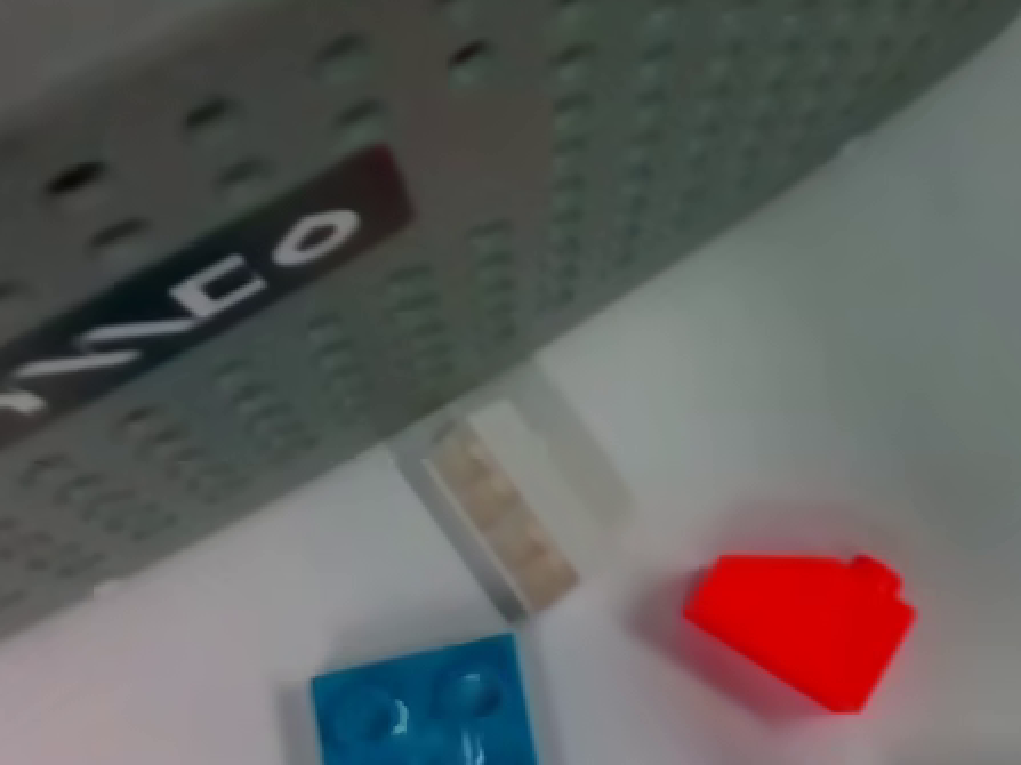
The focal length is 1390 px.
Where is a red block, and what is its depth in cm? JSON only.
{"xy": [823, 622], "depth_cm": 21.3}
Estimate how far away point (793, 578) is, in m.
0.215
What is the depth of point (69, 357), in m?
0.119
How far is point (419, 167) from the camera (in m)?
0.125
